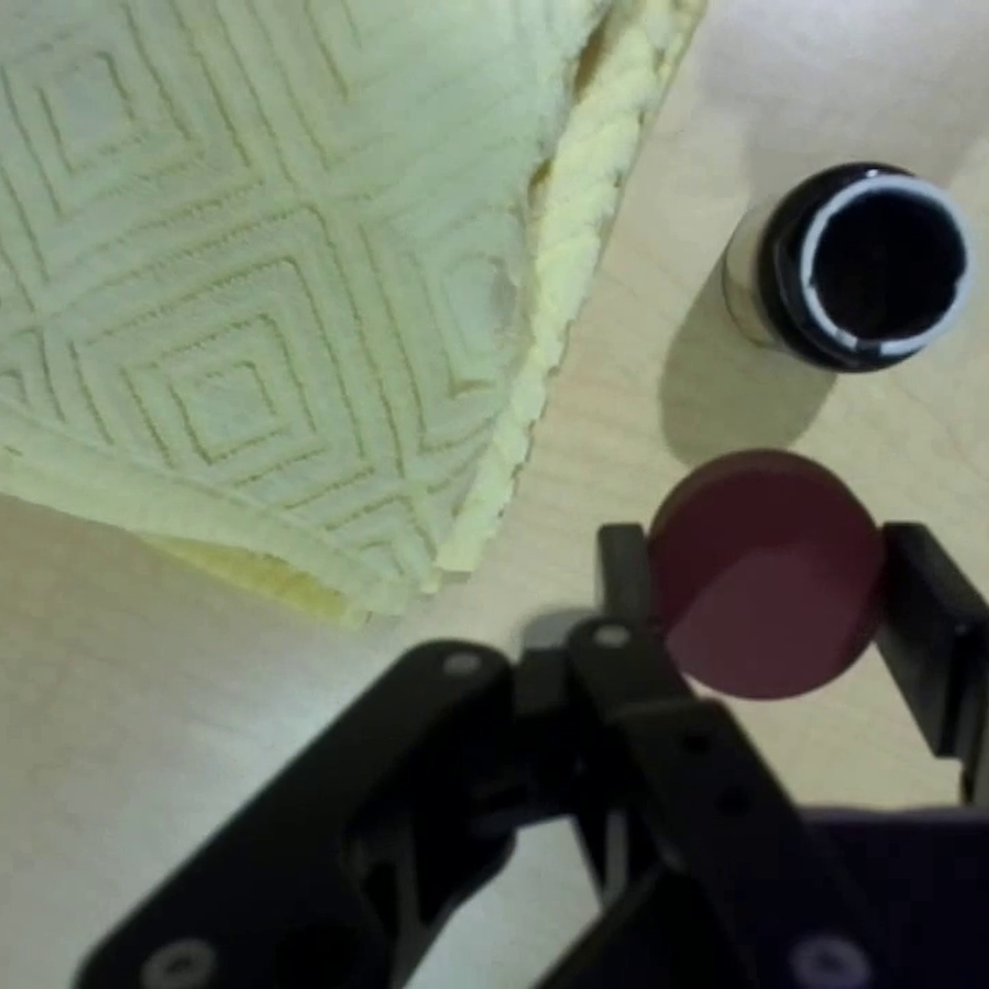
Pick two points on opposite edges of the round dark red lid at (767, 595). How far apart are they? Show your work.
Physical size ≈ 4.0 cm
Opposite edges: (767, 451), (767, 698)
Apparent size = 698 - 451 = 247 px
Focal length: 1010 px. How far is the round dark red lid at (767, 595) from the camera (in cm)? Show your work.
Depth = focal length × physical size / apparent size = 1010 × 4.0 / 247 = 16.4 cm
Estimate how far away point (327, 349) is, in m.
0.261
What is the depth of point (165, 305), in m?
0.251
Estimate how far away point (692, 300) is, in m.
0.291
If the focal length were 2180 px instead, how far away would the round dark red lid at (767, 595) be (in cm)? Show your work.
Depth = focal length × physical size / apparent size = 2180 × 4.0 / 247 = 35.3 cm
